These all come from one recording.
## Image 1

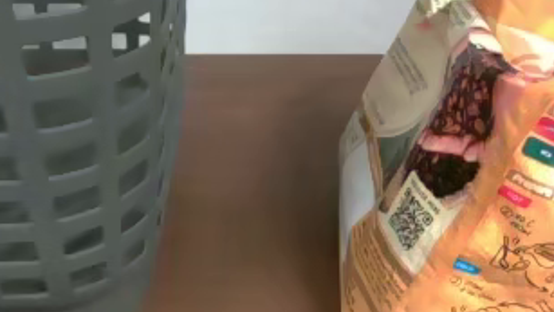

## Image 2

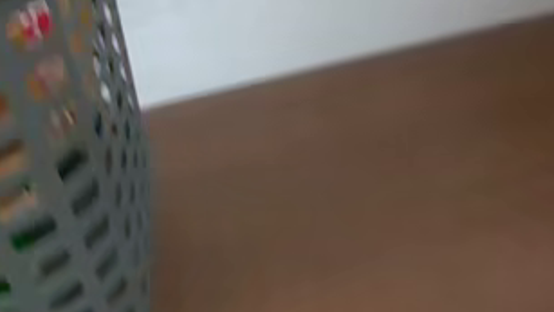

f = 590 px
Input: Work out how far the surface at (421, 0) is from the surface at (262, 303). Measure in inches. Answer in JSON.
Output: {"result_in": 16.2}
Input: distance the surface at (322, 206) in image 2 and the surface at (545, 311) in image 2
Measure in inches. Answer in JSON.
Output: {"result_in": 7.0}
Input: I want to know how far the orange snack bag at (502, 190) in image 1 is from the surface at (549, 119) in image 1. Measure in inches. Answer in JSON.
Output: {"result_in": 1.2}
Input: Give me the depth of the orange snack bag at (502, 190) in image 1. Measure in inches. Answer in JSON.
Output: {"result_in": 8.5}
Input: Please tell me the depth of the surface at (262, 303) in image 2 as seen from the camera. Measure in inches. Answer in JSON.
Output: {"result_in": 15.8}
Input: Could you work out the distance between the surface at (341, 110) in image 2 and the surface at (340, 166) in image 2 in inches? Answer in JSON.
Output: {"result_in": 3.6}
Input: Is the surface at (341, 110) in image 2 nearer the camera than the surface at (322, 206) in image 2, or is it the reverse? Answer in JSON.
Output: {"result": "surface at (322, 206) in image 2"}
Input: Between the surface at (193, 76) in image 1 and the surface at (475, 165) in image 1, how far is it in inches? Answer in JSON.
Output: {"result_in": 15.3}
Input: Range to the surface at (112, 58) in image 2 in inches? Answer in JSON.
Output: {"result_in": 14.3}
